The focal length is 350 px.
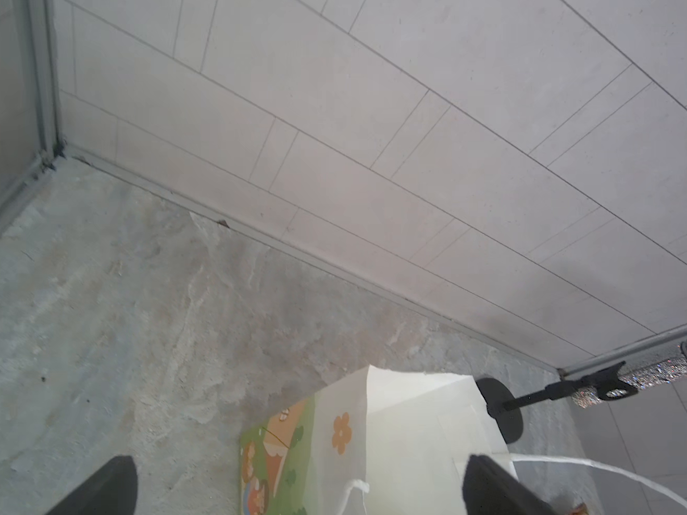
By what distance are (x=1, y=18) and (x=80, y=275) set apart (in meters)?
0.273

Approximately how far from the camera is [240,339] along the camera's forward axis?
1.610ft

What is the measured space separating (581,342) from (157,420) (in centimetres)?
90.8

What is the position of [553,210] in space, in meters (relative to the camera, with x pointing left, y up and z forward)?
(-0.329, 0.067, 0.602)

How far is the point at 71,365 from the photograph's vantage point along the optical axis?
358 millimetres

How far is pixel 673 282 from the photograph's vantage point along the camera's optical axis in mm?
710

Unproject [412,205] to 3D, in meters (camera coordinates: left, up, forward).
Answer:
(-0.110, 0.078, 0.601)

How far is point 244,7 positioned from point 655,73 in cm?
47.4

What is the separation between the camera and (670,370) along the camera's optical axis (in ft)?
1.726

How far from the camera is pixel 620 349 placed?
2.857 feet

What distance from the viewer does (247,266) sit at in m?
0.564

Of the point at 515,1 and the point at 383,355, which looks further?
the point at 383,355

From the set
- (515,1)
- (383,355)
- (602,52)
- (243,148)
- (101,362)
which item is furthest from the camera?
(383,355)

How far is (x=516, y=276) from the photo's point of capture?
71.9 cm

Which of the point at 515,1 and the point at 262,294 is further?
the point at 262,294

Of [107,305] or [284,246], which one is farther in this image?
[284,246]

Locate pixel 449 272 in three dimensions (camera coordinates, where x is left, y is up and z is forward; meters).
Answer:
(-0.202, -0.030, 0.715)

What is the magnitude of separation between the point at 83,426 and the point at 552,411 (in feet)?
2.928

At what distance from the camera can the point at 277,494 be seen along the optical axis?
0.961 feet

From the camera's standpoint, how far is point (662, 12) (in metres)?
0.409

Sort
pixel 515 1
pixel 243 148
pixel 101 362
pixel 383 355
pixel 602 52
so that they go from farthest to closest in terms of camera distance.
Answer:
pixel 383 355 > pixel 243 148 > pixel 602 52 > pixel 515 1 > pixel 101 362

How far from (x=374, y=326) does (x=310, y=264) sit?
16.0 cm

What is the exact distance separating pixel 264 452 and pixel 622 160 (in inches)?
23.09
